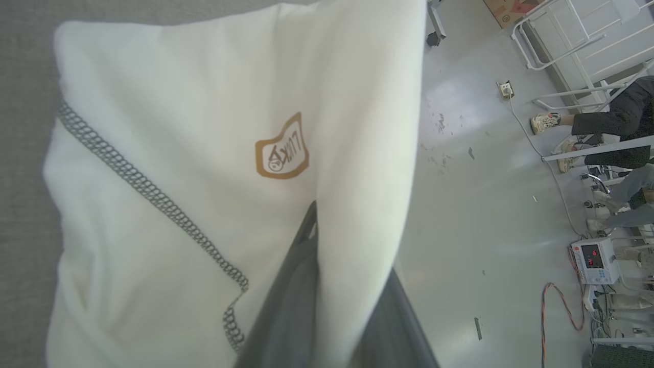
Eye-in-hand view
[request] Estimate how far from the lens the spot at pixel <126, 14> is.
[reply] ~16 cm
